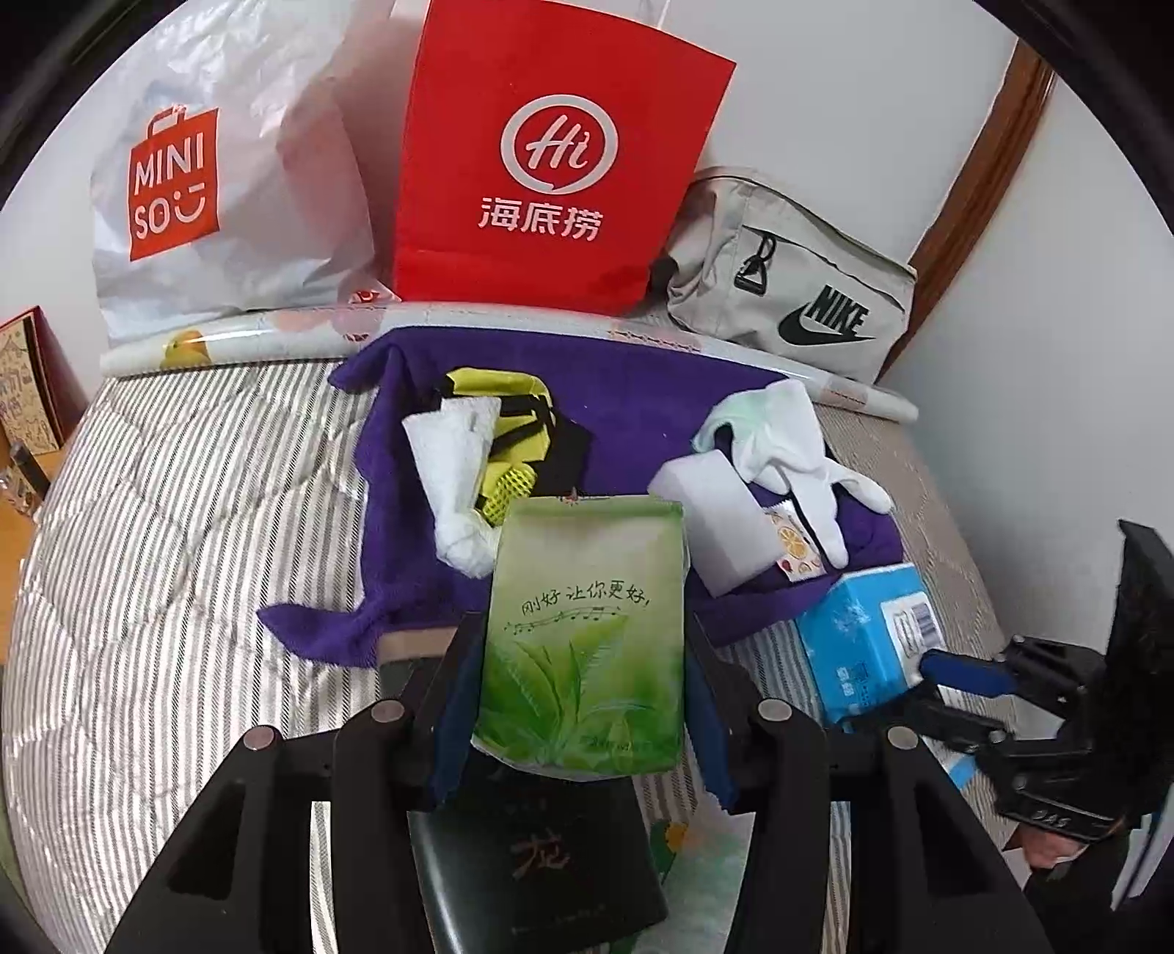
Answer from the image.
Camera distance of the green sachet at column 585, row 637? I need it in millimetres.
103 millimetres
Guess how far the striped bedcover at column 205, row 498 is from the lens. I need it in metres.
0.197 metres
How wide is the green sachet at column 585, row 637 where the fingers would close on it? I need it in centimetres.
4.8 centimetres
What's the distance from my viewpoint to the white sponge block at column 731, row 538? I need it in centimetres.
24.0 centimetres
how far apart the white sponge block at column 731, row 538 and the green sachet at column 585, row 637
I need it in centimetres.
16.1 centimetres
